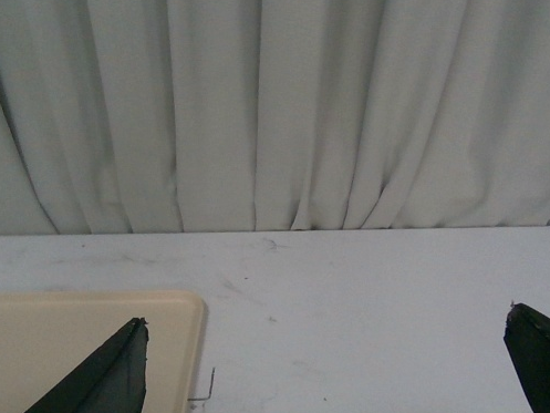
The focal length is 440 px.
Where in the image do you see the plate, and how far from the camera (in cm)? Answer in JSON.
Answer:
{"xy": [41, 371], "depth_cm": 40.7}

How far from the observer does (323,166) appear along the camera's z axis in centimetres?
55.7

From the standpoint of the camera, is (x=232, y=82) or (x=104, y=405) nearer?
(x=104, y=405)

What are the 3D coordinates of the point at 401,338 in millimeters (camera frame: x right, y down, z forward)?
(129, 135, 446)

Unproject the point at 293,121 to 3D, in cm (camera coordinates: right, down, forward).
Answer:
(2.1, -9.7, 50.8)

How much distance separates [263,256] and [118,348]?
491mm

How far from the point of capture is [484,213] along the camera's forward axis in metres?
0.612

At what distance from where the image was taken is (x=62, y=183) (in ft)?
1.863

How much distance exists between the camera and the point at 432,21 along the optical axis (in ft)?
1.476

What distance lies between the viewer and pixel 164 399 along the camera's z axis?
37.9cm

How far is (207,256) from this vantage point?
57.3 cm

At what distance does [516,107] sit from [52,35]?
0.518m

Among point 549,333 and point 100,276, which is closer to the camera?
point 549,333

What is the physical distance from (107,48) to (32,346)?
1.035 feet

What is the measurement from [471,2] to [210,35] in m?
0.270

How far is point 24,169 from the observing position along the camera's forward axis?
1.833ft

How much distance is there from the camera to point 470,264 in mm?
556

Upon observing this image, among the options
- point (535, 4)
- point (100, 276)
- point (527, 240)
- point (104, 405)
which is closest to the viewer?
point (104, 405)
